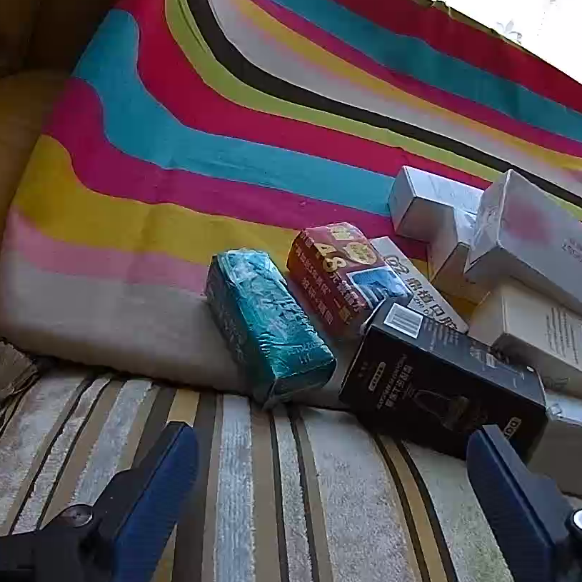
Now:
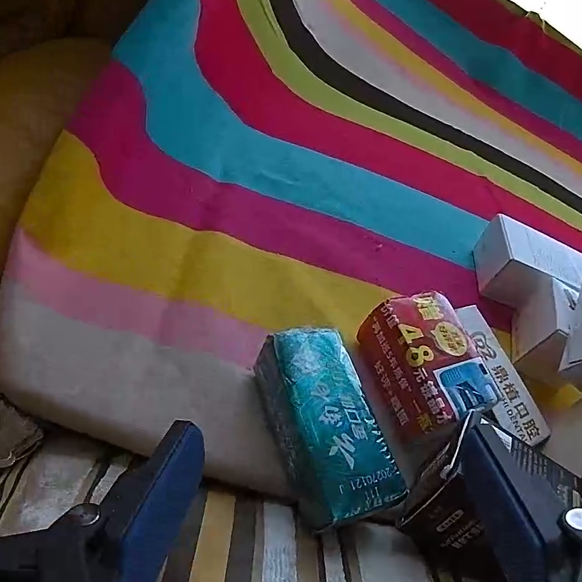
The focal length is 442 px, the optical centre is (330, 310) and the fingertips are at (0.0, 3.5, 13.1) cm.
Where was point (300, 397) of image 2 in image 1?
[239, 293]
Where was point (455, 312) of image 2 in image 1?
[367, 238]
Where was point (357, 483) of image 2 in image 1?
[291, 350]
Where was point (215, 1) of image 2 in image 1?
[150, 27]
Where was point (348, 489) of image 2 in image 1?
[284, 354]
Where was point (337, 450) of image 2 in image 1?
[272, 327]
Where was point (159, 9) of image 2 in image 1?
[107, 36]
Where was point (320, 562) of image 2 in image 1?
[271, 426]
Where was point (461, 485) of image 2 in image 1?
[378, 337]
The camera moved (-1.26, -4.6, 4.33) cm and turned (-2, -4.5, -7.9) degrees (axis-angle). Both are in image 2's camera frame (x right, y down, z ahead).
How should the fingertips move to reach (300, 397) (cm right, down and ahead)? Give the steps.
Same point in image 1: (239, 293)
Lens distortion: small
Without the rotation = (239, 293) rotated by (2, 4.5, 7.9) degrees = (279, 268)
Parallax in y = 268 - 397 = -129 px
Pixels from centre = 268 - 310 = -42 px
Depth = (focal length * move down - pixels from centre * move ahead) / parallax = (442 * (-4.6) - (-42) * 4.33) / (-129) = (-2033.2 - (-181.86)) / (-129) = -1851.34 / (-129) = 14.4 cm
Right of the camera = (x - centre x) * depth / focal length = (300 - 330) * 14.4 / 442 = -1.0 cm
Down from the camera = (y - centre y) * depth / focal length = (397 - 310) * 14.4 / 442 = 2.8 cm
From the fingertips = (right, down, depth) - fingertips = (-1.0, 2.8, 14.4) - (0.0, 3.5, 13.1) = (-1.0, -0.7, 1.3) cm
Would closing now pinch that exact spot? maybe
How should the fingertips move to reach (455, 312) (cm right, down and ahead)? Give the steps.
Same point in image 1: (367, 238)
Lens distortion: small
Without the rotation = (367, 238) rotated by (2, 4.5, 7.9) degrees = (413, 230)
Parallax in y = 230 - 312 = -82 px
Pixels from centre = 230 - 310 = -80 px
Depth = (focal length * move down - pixels from centre * move ahead) / parallax = (442 * (-4.6) - (-80) * 4.33) / (-82) = (-2033.2 - (-346.4)) / (-82) = -1686.8 / (-82) = 20.6 cm
Right of the camera: about 6.0 cm
Down from the camera: about 0.1 cm
From the fingertips = (right, down, depth) - fingertips = (6.0, 0.1, 20.6) - (0.0, 3.5, 13.1) = (6.0, -3.4, 7.5) cm
Would closing now pinch that exact spot? no
